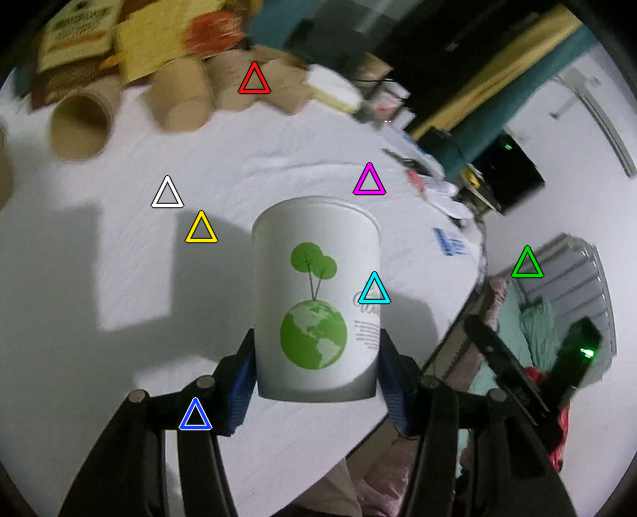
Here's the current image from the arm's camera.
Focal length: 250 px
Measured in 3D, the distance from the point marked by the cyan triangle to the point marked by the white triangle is 0.18 meters.
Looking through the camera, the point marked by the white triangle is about 0.17 meters away.
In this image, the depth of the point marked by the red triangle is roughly 0.25 meters.
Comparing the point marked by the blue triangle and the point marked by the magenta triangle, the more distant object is the point marked by the magenta triangle.
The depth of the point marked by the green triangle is 1.57 meters.
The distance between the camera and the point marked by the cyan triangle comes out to 0.10 meters.
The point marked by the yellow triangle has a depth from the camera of 0.17 meters.
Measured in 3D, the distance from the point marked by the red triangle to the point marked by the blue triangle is 0.36 meters.
